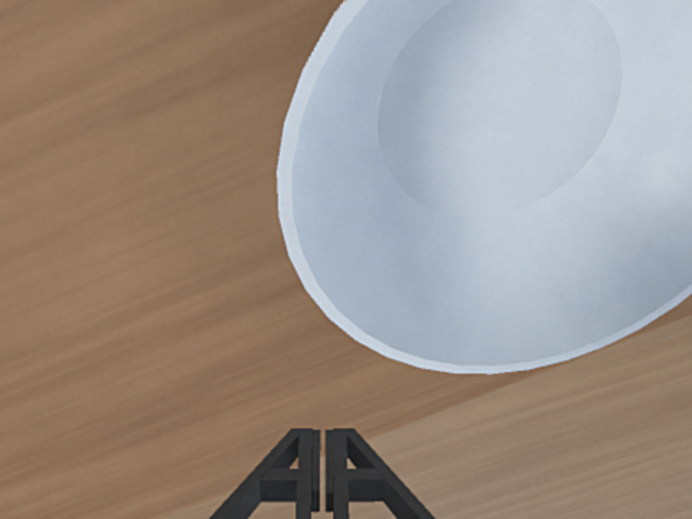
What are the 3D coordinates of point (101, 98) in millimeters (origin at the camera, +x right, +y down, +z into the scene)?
(-58, -38, 164)

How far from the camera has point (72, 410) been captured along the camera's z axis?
0.221 meters

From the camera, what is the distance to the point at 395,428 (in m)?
0.255

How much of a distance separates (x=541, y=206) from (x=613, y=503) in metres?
0.187

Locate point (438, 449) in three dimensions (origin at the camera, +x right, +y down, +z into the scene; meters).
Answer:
(0.037, 0.075, 0.271)

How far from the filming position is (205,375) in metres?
0.222

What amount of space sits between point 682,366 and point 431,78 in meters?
0.170

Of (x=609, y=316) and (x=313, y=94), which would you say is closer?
(x=313, y=94)

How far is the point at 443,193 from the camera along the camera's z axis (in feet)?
0.631

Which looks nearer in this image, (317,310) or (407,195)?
(407,195)

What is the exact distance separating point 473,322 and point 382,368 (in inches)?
2.02

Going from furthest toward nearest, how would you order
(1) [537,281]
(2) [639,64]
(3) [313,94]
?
(1) [537,281]
(2) [639,64]
(3) [313,94]

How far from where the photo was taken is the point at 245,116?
173 millimetres

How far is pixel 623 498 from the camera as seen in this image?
1.040 feet

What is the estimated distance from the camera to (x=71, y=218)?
0.181m

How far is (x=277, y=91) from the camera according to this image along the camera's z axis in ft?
0.559

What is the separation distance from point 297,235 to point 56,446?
0.135 m
